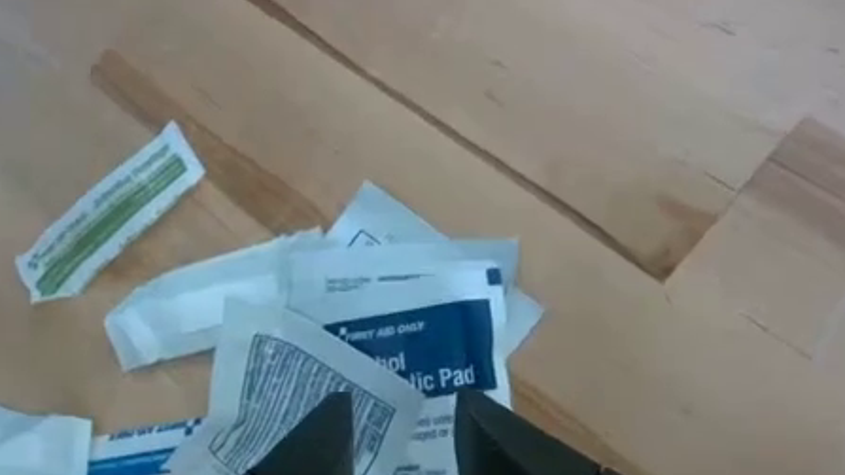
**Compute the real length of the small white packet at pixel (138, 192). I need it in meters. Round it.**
0.06 m.

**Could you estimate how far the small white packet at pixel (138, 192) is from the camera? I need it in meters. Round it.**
0.16 m.

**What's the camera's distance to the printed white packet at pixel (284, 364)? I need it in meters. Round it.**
0.15 m.

